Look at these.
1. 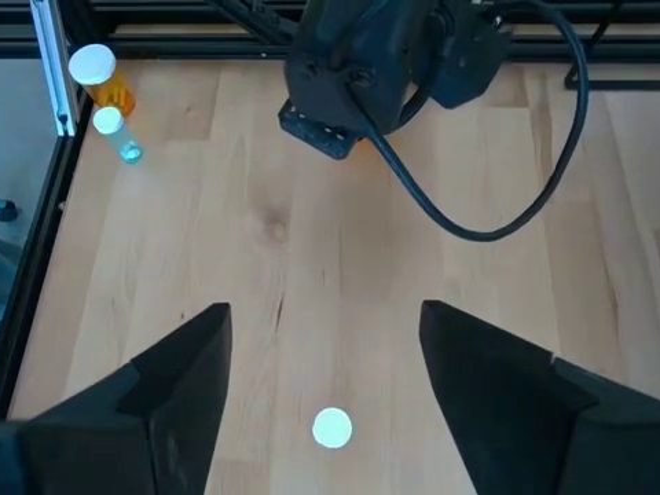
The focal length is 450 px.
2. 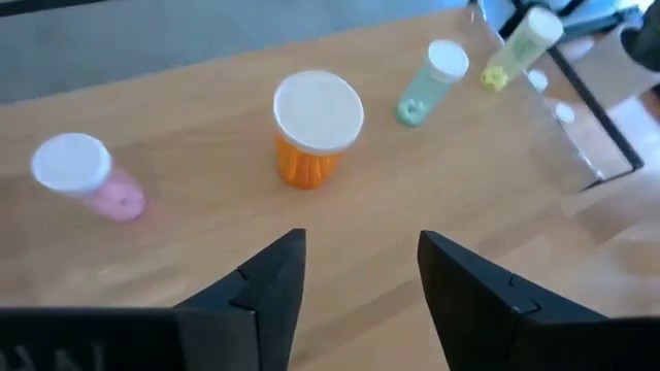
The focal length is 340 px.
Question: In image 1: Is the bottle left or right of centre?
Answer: left

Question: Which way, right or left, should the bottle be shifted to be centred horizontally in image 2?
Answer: right

